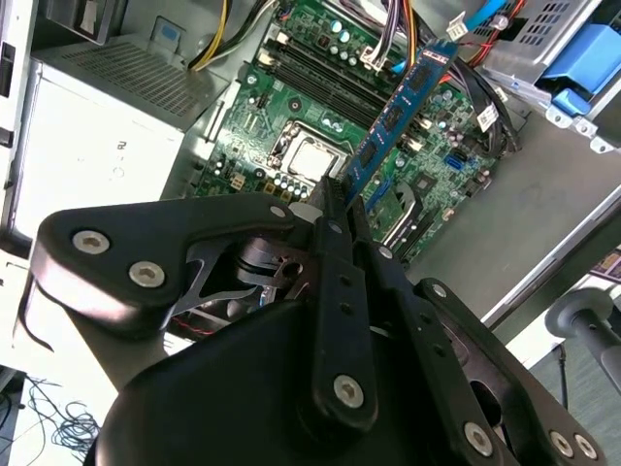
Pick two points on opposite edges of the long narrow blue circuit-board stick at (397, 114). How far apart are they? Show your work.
Actual span ≈ 6.7 cm
Endpoints: (344, 194), (446, 42)
Apparent span = √((446 - 344)² + (194 - 42)²) = 183 px
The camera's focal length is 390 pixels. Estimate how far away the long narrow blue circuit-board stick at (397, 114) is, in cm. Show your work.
Depth = focal length × actual span / apparent span = 390 × 6.7 / 183 = 14.3 cm
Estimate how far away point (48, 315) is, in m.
0.075
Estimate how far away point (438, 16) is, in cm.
31.0
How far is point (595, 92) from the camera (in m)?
0.199
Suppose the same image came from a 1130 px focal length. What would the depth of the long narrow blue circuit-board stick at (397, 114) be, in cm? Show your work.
Depth = focal length × actual span / apparent span = 1130 × 6.7 / 183 = 41.4 cm
